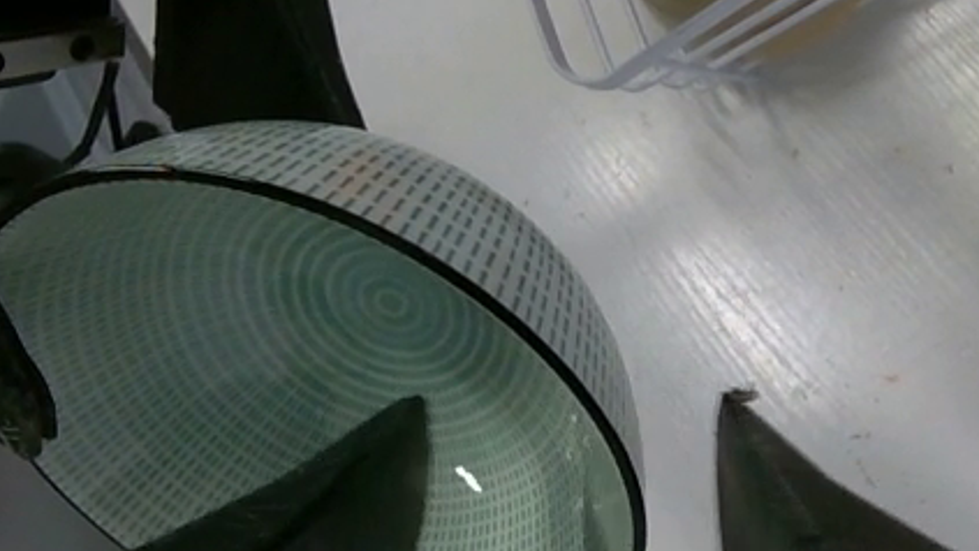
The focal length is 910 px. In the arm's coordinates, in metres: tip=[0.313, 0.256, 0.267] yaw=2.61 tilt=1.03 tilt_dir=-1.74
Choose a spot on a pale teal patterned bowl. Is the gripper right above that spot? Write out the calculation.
Pale teal patterned bowl: at (221, 295)
Spot straight below the gripper: (919, 382)
Error right in the picture ≈ -0.062 m
Error up in the picture ≈ 0.021 m
Picture right, in the arm's axes = (cos(yaw), sin(yaw)) = (cos(2.61), sin(2.61)) = (-0.862, 0.507)
Picture up, in the arm's axes = (-sin(yaw), cos(yaw)) = (-0.507, -0.862)
Move = error right × picture right + error up × picture up = -0.062 × (-0.862, 0.507) + 0.021 × (-0.507, -0.862) = (0.043, -0.050) m
Goal = tip + move = (0.313, 0.256) + (0.043, -0.050) = (0.356, 0.206) m
Distance to move = √(0.043² + (-0.050)²) = 0.066 m
Lined up (within 0.02 m)? 0.066 ≥ 0.02, so no
